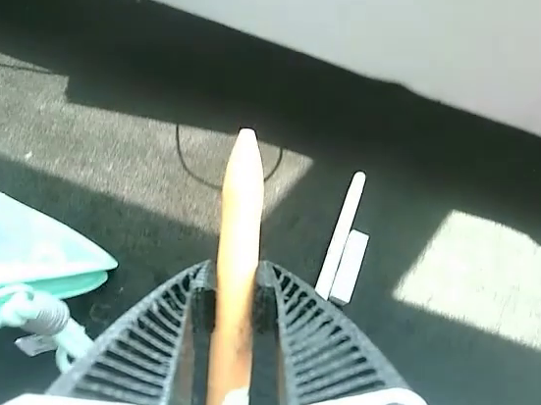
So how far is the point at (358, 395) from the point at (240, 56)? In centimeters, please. Around 42.1 centimeters, point to point.
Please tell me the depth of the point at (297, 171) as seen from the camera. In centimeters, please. Somewhere near 41.5 centimeters.
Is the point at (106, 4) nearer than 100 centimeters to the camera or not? yes
